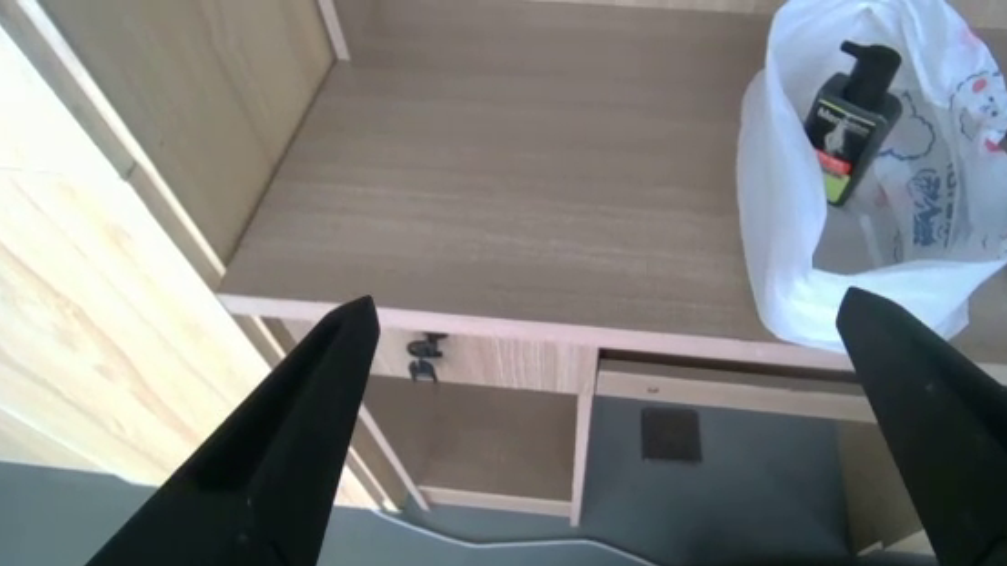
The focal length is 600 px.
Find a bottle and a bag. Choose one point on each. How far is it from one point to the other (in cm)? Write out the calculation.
Bottle: pixel (854, 111), depth ≈ 46.0 cm
Bag: pixel (927, 230), depth ≈ 49.9 cm
Offset across the image ≈ 11.8 cm
Depth offset = 49.9 − 46.0 = 3.9 cm
Straight-line distance = √(offset across the image² + depth offset²) = √(11.8² + 3.9²) = 12.4 cm
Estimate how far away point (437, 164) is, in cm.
55.9
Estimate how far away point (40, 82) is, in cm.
33.6
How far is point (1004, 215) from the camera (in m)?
0.446
